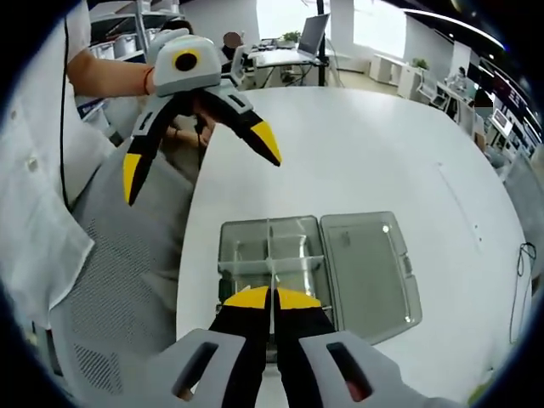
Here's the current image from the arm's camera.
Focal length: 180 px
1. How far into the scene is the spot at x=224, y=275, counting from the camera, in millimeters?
185
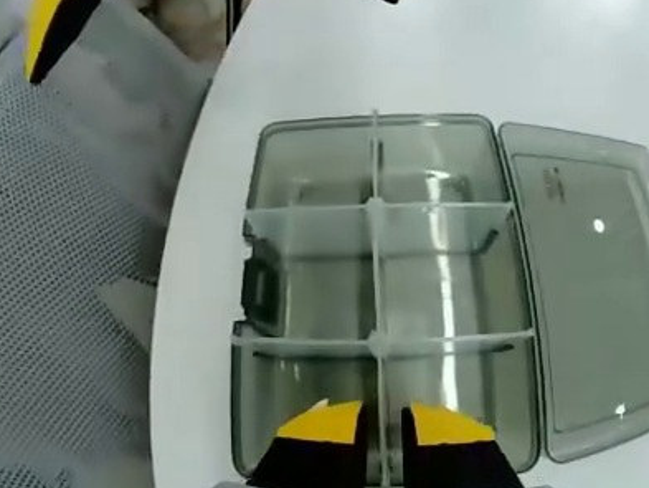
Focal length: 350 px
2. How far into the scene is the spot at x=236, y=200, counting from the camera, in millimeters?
210
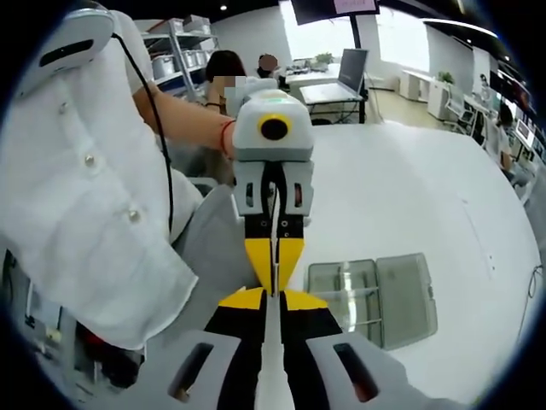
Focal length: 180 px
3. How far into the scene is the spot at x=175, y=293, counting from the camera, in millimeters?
191
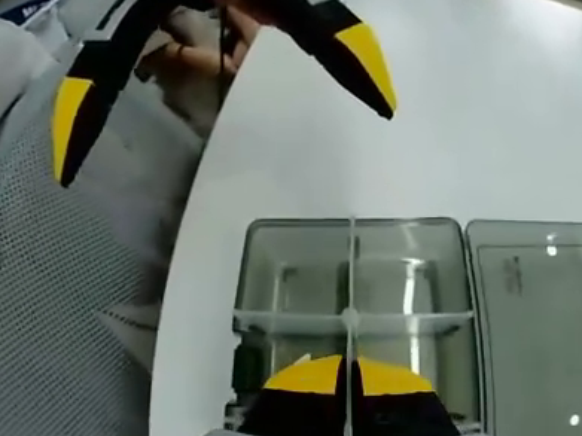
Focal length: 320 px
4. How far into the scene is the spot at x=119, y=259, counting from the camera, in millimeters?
212
